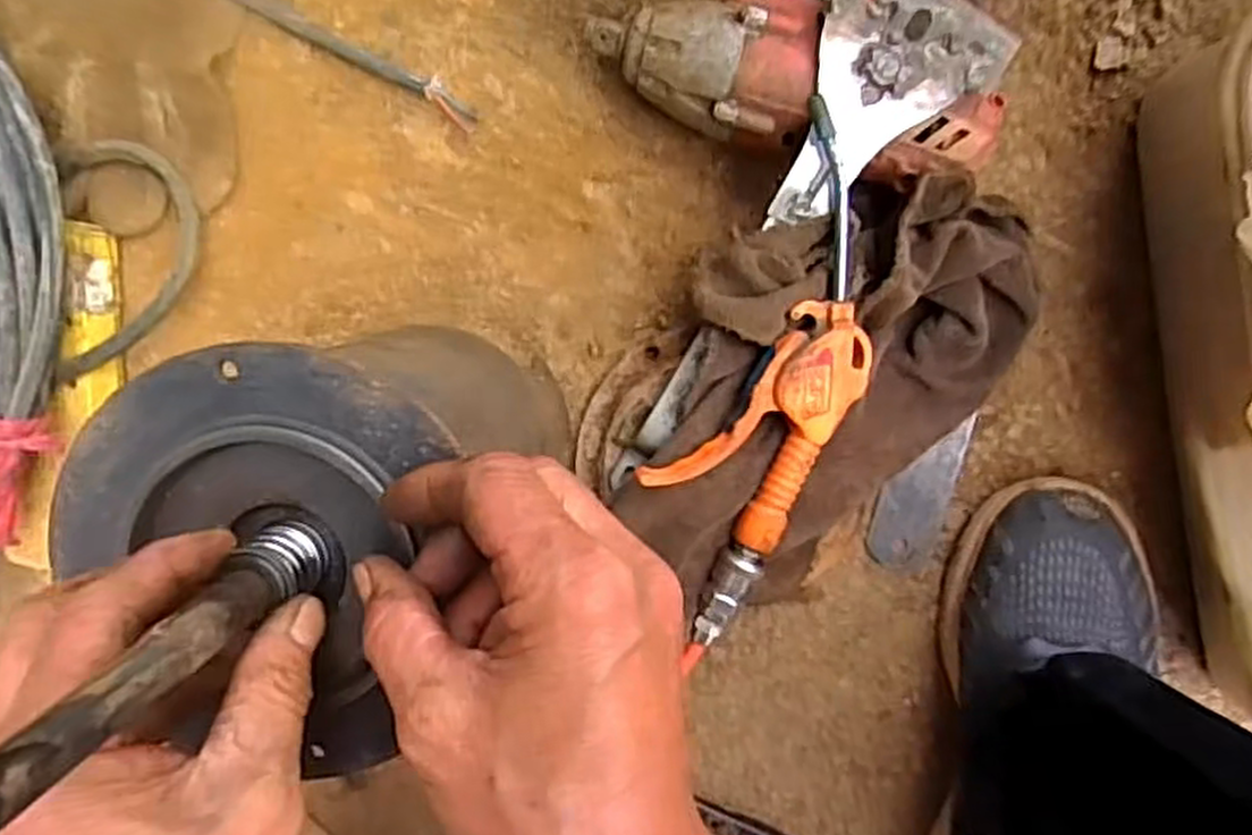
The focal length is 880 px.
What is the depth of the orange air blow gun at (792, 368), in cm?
40.6
